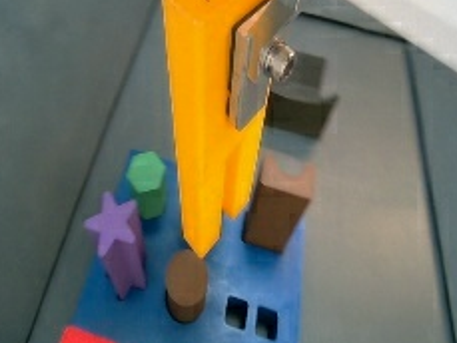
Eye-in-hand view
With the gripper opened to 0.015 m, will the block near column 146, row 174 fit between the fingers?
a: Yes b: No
b: No
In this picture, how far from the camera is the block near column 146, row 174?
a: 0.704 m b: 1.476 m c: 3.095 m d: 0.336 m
d: 0.336 m
